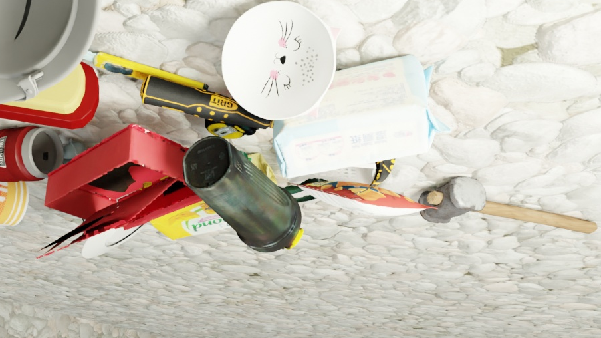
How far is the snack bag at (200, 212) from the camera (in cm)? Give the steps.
Edge pixels: (164, 235), (268, 163)
Actual span parallel to the image plane ≈ 20.7 cm
Apparent span = √((268 - 164)² + (235 - 163)²) = 126 px
Focal length ≈ 610 px
Distance = focal length × actual span / apparent span = 610 × 20.7 / 126 = 100.2 cm
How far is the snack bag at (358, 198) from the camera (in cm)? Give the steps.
Edge pixels: (297, 185), (422, 210)
Actual span parallel to the image plane ≈ 17.1 cm
Apparent span = √((422 - 297)² + (210 - 185)²) = 127 px
Distance = focal length × actual span / apparent span = 610 × 17.1 / 127 = 82.1 cm
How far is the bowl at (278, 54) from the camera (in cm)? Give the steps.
Edge pixels: (276, 1), (276, 121)
Actual span parallel to the image plane ≈ 12.1 cm
Apparent span = 121 - 1 = 120 px
Distance = focal length × actual span / apparent span = 610 × 12.1 / 120 = 61.5 cm
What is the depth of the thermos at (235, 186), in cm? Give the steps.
Edge pixels: (193, 144), (293, 245)
Actual span parallel to the image plane ≈ 18.6 cm
Apparent span = √((293 - 193)² + (245 - 144)²) = 142 px
Distance = focal length × actual span / apparent span = 610 × 18.6 / 142 = 79.9 cm
